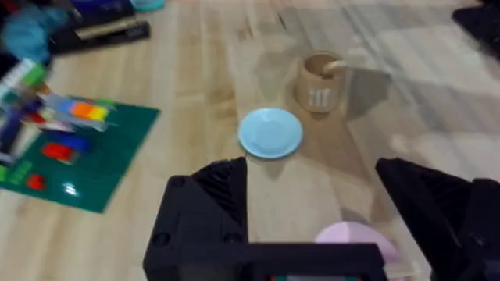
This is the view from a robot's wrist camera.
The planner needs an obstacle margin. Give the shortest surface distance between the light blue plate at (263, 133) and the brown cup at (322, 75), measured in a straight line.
2.0 cm

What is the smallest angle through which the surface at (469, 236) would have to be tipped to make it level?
30°

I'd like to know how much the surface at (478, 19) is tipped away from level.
7°

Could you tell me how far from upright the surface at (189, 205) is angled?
66°

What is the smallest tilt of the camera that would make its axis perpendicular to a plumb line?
53°

